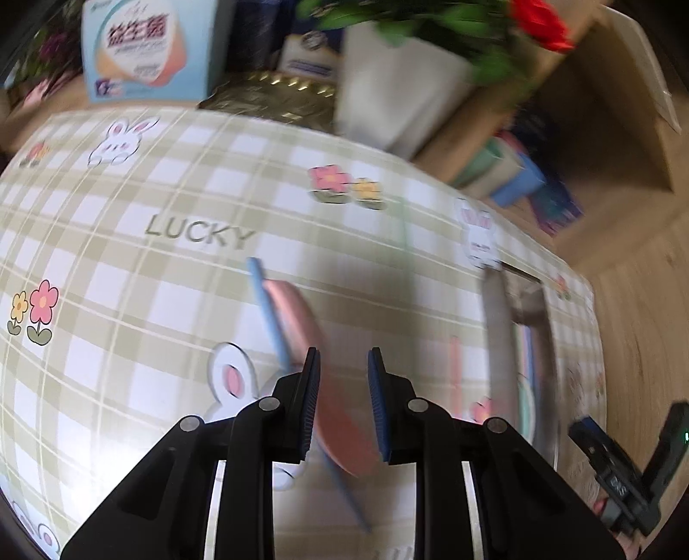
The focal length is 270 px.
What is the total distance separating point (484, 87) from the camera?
0.206 meters

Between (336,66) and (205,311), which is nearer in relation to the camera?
(205,311)

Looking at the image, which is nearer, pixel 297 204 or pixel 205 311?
pixel 205 311

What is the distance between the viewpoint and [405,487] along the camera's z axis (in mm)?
156

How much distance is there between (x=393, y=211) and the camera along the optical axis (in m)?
0.267

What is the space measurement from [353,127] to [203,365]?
0.310m

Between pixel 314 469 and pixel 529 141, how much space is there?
0.740 meters

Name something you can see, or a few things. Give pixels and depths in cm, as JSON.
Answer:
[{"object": "blue chopstick", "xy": [269, 310], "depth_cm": 18.1}, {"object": "checked tablecloth", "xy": [128, 276], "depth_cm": 15.0}, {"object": "pink spoon", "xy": [301, 318], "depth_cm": 18.3}]

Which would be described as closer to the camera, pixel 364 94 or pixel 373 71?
pixel 373 71

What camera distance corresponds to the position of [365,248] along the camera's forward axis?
23.3 cm

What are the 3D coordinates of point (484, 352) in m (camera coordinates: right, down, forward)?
(0.143, 0.067, 0.234)

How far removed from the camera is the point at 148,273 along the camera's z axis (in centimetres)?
15.8

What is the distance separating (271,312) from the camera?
181 mm

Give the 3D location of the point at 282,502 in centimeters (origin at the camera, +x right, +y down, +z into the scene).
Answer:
(-3.9, 14.2, 12.7)

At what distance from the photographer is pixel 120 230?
0.159 meters

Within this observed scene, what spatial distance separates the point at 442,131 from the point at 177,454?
15.76 inches

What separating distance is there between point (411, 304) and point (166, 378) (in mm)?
201

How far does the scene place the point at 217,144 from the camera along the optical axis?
22.7 cm
